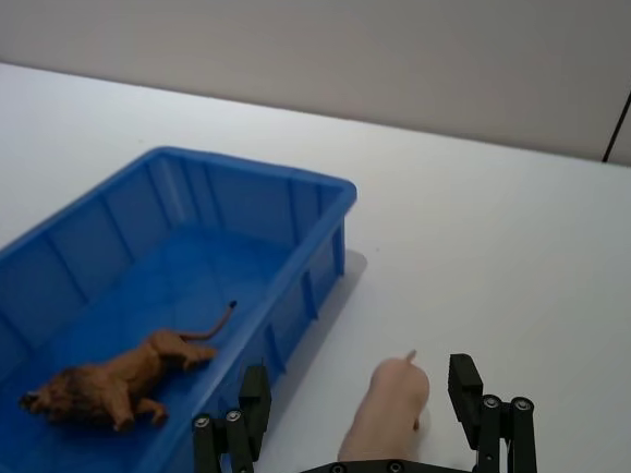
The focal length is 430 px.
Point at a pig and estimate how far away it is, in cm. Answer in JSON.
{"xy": [384, 429], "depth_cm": 19.1}
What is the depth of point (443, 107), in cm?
48.2
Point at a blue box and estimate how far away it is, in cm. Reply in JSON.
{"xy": [190, 231], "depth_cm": 37.0}
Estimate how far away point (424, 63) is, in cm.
46.2
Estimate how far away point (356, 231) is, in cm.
37.2
